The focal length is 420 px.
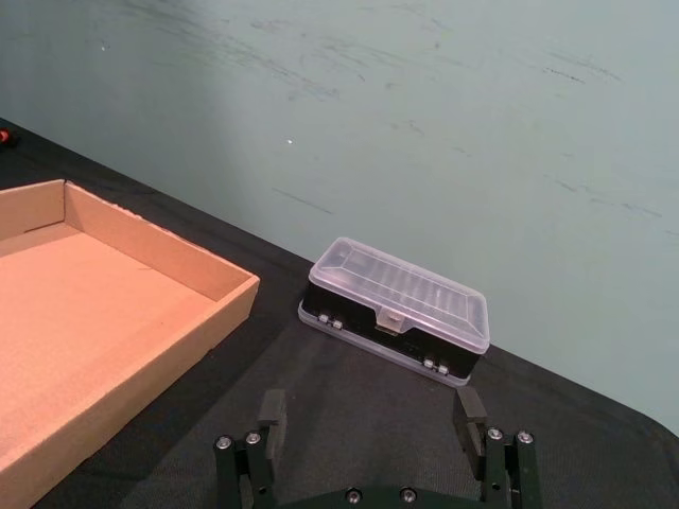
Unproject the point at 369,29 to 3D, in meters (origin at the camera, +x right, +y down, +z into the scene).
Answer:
(0.044, -0.324, 0.594)

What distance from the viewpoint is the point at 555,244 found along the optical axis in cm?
60.8

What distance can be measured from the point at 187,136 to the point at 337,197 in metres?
0.304

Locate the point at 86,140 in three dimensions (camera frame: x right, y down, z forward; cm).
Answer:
(-51.2, -23.4, 84.1)

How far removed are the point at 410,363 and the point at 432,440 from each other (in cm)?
6.8

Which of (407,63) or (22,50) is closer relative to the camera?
(407,63)

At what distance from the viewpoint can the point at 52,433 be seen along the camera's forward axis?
16.9 centimetres

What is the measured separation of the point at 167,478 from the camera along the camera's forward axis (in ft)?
0.686

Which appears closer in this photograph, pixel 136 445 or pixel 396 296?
pixel 136 445

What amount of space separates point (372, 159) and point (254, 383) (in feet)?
1.506

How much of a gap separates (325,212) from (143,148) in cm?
38.5

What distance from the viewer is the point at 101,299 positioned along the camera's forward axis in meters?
0.303

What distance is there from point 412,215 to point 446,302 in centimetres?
32.4

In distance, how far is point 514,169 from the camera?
23.32 inches

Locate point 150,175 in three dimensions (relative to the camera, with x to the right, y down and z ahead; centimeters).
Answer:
(-37.1, -15.7, 81.8)

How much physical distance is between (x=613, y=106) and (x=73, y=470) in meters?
0.649

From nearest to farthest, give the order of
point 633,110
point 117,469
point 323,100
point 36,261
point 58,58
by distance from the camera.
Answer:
1. point 117,469
2. point 36,261
3. point 633,110
4. point 323,100
5. point 58,58

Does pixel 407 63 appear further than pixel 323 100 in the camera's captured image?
No

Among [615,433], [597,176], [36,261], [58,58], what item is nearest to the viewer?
[36,261]

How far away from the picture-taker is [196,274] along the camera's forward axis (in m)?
0.341

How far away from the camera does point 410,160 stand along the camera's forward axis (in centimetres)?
63.9

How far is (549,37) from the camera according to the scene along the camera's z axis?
525mm

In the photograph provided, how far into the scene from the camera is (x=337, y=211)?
710mm
